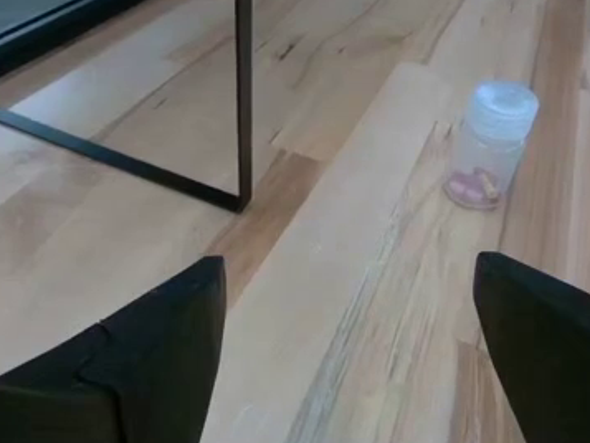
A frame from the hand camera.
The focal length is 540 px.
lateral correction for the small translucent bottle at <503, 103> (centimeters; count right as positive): +8.8
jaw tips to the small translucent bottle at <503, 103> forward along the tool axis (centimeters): 16.1
